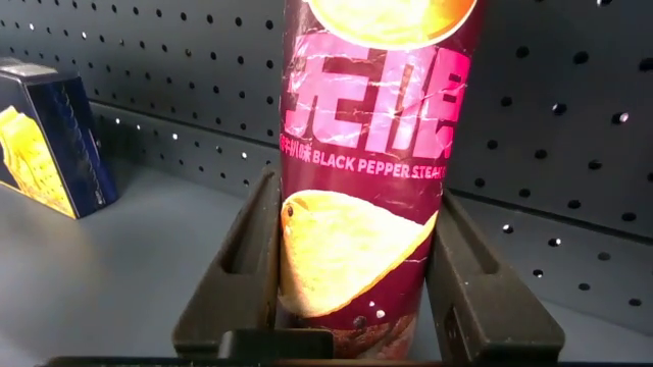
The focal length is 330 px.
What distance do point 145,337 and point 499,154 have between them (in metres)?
0.228

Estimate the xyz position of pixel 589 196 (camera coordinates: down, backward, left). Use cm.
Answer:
(0.8, -17.9, -14.3)

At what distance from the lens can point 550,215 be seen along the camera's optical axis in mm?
195

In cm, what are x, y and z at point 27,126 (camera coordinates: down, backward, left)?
(-3.7, -22.2, 19.9)

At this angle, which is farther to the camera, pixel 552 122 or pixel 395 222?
pixel 552 122

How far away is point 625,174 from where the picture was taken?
168 mm

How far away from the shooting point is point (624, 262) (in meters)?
0.186

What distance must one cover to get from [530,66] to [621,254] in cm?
11.8

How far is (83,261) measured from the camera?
0.232 m

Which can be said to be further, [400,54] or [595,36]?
[595,36]

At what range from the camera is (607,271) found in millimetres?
193

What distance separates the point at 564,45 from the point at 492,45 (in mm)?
31

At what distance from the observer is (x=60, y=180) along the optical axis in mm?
238

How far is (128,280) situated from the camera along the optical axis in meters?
0.223

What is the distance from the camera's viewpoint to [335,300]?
0.298 ft

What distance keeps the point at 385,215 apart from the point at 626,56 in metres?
0.149

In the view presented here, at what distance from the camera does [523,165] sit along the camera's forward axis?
18.7 cm

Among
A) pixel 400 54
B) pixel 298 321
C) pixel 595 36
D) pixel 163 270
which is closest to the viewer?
pixel 400 54

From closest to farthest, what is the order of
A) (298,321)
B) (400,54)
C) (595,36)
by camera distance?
(400,54) < (298,321) < (595,36)

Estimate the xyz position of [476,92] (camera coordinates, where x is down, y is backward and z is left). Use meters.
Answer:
(-0.049, -0.181, -0.083)

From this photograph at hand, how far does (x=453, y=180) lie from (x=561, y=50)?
8.7 cm

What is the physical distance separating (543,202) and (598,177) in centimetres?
2.8

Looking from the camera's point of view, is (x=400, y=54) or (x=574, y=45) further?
(x=574, y=45)
